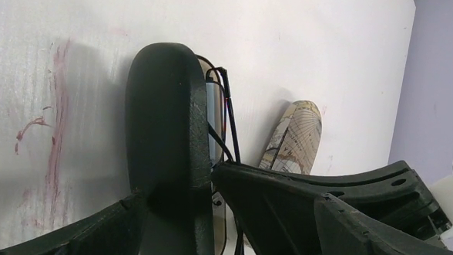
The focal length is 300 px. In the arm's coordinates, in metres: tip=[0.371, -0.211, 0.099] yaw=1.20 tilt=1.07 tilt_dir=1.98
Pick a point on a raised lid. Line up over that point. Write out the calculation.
Raised lid: pixel (169, 182)
Going straight down, the gripper lands at: (137, 175)
Offset right in the image ≈ -0.023 m (measured parallel to the ground, though from here the point appears right of the landing spot)
Offset up in the image ≈ 0.012 m (measured parallel to the ground, though from here the point appears below the landing spot)
Image right, in the arm's axes = (cos(yaw), sin(yaw)) = (cos(1.20), sin(1.20)) = (0.362, 0.932)
Image up, in the arm's axes = (-sin(yaw), cos(yaw)) = (-0.932, 0.362)
Move = offset right * image right + offset up * image up = -0.023 * (0.362, 0.932) + 0.012 * (-0.932, 0.362) = (-0.020, -0.017) m
Goal = tip + move = (0.371, -0.211) + (-0.020, -0.017) = (0.351, -0.228) m
Distance to move = sqrt((-0.020)^2 + (-0.017)^2) = 0.026 m
Lined up before the move (within 0.02 m)? 0.026 >= 0.02, so no
